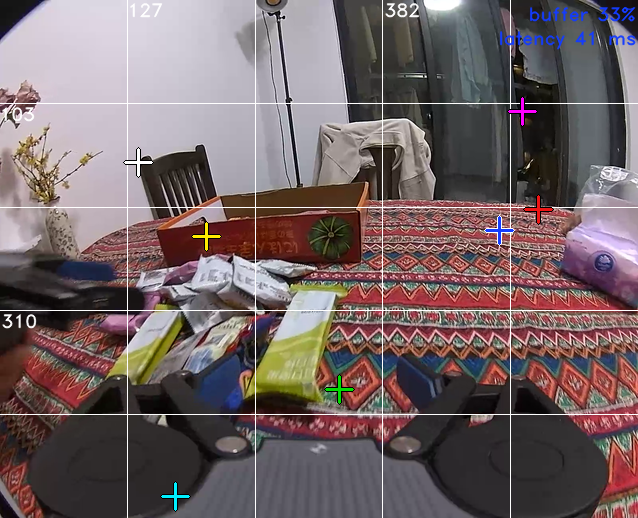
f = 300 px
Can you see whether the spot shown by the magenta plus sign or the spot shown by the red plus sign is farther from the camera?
It would be the spot shown by the magenta plus sign.
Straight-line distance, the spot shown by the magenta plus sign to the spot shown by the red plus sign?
Roughly 2823 millimetres in a straight line.
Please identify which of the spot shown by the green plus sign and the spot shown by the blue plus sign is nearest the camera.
The closer one is the spot shown by the green plus sign.
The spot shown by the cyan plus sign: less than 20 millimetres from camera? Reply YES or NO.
NO.
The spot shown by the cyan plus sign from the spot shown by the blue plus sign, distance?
That's roughly 549 millimetres.
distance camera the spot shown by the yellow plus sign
Estimated at 404 millimetres.
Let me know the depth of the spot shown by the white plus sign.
The spot shown by the white plus sign sits about 860 millimetres away.
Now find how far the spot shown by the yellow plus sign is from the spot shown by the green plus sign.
About 308 millimetres.
